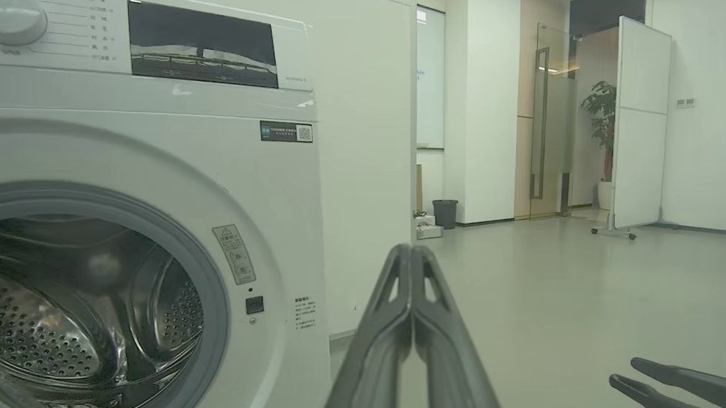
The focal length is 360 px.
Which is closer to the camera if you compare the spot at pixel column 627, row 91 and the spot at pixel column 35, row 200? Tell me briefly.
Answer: The spot at pixel column 35, row 200, I think.
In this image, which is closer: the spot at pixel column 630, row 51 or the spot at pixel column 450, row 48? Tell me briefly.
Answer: Looks like the spot at pixel column 630, row 51.
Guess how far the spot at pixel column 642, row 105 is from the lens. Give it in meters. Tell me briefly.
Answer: About 2.90 m.
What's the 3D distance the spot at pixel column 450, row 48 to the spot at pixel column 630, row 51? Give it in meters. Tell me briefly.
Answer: approx 1.54 m
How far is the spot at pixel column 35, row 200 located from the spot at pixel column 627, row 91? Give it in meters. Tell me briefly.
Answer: 3.67 m or so.
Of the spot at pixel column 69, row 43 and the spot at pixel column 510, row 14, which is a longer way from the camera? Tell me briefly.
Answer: The spot at pixel column 510, row 14 is deeper.
